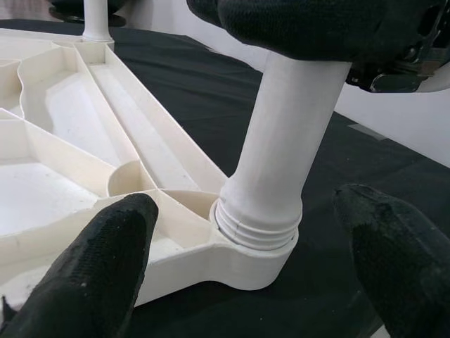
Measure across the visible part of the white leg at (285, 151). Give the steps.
Actual span: about 3.7 cm
Edge pixels: (246, 138), (312, 160)
Span in the image = sqrt((312 - 246)^2 + (160 - 138)^2) = 70 px
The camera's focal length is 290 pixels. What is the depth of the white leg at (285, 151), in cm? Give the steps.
Distance from the camera = focal length * actual span / span in the image = 290 * 3.7 / 70 = 15.3 cm
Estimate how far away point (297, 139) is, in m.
0.139
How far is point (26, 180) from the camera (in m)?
0.216
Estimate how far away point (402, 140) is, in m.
0.488
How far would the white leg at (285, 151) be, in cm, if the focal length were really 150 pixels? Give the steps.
Distance from the camera = focal length * actual span / span in the image = 150 * 3.7 / 70 = 7.9 cm
